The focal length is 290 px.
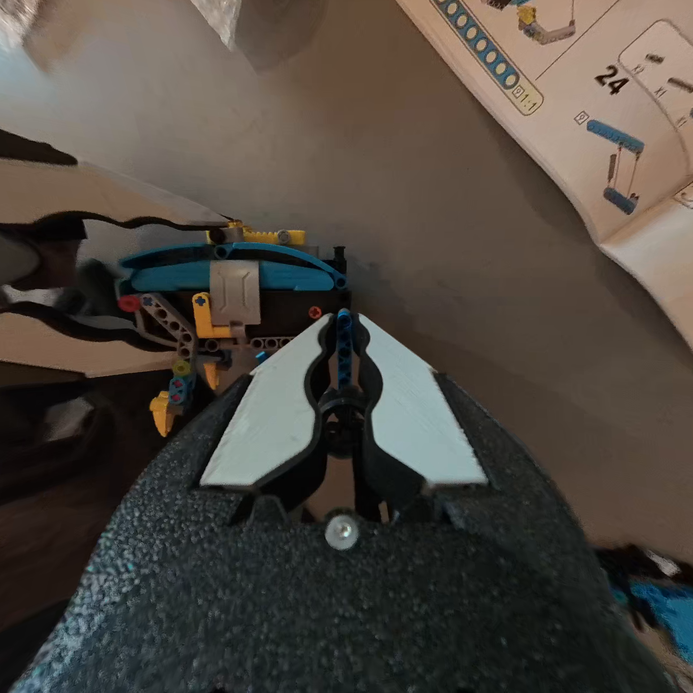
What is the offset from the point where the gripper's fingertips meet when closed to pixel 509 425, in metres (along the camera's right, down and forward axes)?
(0.116, 0.070, 0.053)

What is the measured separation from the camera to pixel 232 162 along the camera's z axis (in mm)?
210

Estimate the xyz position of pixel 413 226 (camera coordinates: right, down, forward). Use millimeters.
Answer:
(43, -78, 189)

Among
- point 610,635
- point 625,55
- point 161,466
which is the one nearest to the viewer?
point 610,635

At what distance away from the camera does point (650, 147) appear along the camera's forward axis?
0.444ft

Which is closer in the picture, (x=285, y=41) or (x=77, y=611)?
(x=77, y=611)

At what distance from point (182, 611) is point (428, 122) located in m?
0.23

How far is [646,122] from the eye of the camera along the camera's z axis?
0.13m

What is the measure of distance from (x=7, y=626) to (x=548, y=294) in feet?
1.61

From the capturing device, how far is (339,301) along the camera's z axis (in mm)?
158

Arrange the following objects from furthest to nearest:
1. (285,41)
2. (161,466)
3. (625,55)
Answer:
(285,41) > (625,55) > (161,466)

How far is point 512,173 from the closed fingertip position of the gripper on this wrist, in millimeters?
128

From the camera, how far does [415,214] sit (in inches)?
7.33

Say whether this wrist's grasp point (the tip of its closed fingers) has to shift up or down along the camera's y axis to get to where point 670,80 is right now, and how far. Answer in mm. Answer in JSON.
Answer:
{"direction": "up", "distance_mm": 101}

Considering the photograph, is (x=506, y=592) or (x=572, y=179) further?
(x=572, y=179)

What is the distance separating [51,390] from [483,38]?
1.798 ft

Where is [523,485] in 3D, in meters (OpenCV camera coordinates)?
(0.038, 0.030, 0.063)

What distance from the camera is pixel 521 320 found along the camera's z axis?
0.608 ft

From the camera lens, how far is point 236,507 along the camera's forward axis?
0.194 feet

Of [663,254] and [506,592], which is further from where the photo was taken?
[663,254]

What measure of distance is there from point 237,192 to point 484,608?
0.25 metres

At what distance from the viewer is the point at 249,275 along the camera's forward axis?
0.14 metres

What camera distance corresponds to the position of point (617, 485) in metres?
0.20

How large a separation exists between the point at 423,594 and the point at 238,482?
0.135 ft

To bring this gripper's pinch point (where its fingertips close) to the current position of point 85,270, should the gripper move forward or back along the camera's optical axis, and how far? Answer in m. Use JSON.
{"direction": "forward", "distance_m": 0.103}

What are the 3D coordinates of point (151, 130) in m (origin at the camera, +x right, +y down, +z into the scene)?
(-0.148, -0.164, 0.221)

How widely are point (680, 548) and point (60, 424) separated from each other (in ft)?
2.18
